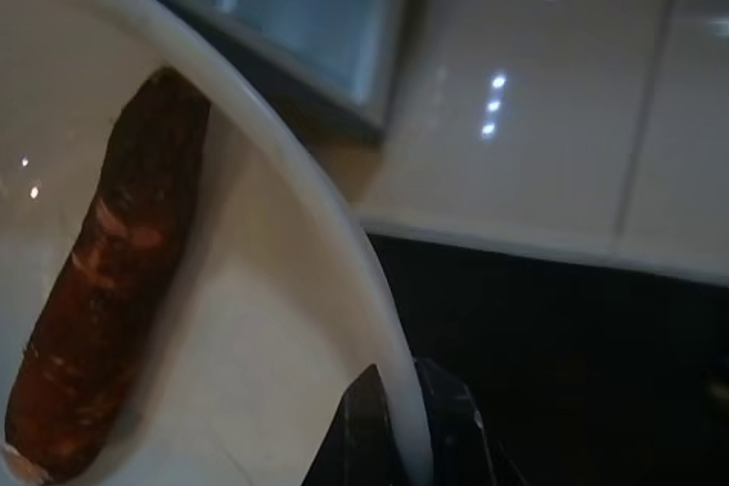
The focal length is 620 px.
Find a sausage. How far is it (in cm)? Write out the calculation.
Position in the image: (86, 348)
Edges: (66, 262), (161, 300)
Size in pixels = sqrt((161 - 66)^2 + (300 - 262)^2) = 102 px
Physical size: about 2.0 cm
Distance from the camera = focal length * physical size / size in pixels = 620 * 2.0 / 102 = 12.2 cm
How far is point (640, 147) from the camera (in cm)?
63.6
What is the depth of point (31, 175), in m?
0.14
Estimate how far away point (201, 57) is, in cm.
7.1
